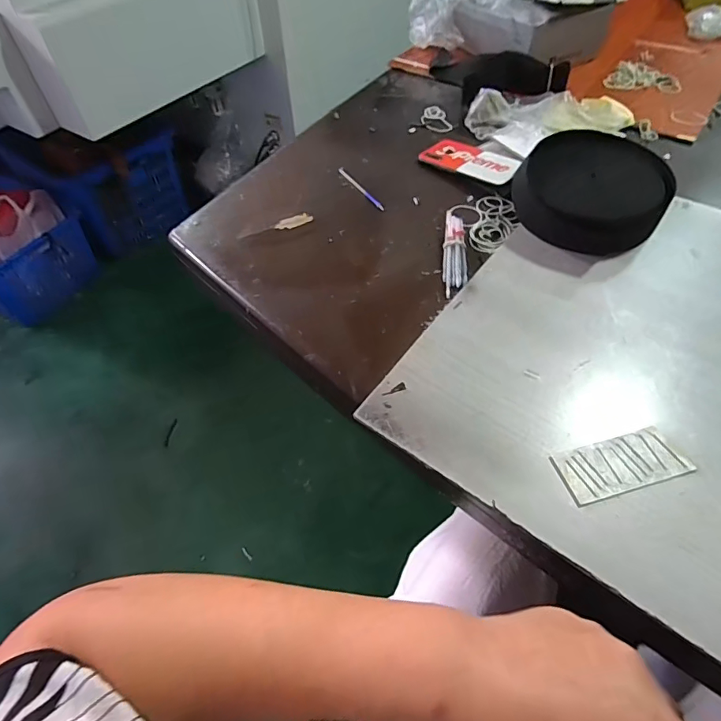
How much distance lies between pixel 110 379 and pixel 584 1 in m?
1.459

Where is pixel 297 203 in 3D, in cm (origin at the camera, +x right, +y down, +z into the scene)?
(-9.2, -23.0, 67.1)

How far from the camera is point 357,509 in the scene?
118.4 cm

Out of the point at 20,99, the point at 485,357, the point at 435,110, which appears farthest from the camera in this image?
the point at 20,99

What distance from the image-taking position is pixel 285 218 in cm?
65.4

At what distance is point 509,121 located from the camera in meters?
0.752

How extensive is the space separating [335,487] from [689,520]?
907mm

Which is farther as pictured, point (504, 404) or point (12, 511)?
point (12, 511)

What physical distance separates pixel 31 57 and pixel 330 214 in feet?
3.136

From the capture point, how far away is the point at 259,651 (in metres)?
0.216

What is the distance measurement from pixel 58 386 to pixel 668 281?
1546mm

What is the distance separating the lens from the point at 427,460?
425 mm

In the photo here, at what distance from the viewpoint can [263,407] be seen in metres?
1.302

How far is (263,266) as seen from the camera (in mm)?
597

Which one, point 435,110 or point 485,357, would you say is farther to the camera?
point 435,110

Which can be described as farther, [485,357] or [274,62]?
[274,62]

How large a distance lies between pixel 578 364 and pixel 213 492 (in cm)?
104.1

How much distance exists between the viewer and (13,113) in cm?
113.9

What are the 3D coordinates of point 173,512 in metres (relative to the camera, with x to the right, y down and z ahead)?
(-0.494, 0.402, 1.210)

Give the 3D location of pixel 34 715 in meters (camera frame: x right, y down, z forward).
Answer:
(-0.134, 0.146, 0.187)

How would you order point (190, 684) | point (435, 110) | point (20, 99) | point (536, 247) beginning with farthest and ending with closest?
1. point (20, 99)
2. point (435, 110)
3. point (536, 247)
4. point (190, 684)

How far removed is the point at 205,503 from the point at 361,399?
0.919m

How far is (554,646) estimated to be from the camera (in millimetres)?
223
